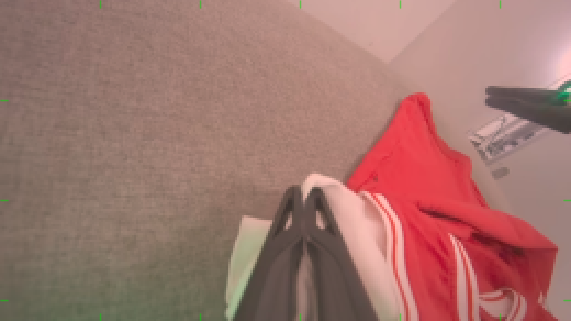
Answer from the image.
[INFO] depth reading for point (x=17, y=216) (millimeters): 84
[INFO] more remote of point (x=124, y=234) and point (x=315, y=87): point (x=315, y=87)
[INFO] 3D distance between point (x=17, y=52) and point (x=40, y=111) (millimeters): 29
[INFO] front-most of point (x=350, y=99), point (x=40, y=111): point (x=40, y=111)
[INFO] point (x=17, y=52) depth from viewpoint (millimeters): 106
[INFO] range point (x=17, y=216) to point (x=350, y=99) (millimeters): 215
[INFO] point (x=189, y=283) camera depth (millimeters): 101
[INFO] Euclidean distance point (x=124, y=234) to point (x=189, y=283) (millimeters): 28
